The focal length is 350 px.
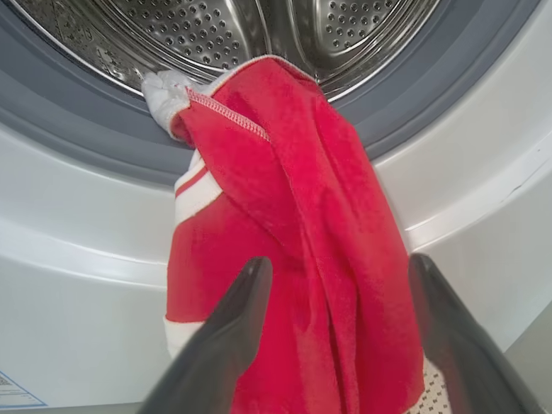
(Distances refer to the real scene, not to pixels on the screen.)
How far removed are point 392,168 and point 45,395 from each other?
420mm

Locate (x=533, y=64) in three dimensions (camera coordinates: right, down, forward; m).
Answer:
(0.147, -0.084, 0.177)

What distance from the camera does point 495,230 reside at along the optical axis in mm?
215

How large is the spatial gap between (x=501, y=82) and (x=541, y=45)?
2.7 centimetres

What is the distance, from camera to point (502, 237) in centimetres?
21.4

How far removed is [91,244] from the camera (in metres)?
0.286

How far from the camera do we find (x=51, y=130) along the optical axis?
9.46 inches

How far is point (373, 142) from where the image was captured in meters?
0.229

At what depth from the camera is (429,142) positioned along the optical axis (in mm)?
213

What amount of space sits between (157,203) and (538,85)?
25.4cm

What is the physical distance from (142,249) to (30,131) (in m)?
0.104

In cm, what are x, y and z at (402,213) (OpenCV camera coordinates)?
(9.2, 0.4, 24.0)

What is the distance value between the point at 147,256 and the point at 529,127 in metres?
0.287

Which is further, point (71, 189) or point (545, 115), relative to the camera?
point (71, 189)

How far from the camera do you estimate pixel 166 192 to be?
249 mm

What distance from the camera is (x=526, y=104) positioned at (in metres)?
0.184

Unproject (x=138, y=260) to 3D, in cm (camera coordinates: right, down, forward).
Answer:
(-10.7, 4.3, 29.0)

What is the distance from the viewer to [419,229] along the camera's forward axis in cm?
24.2
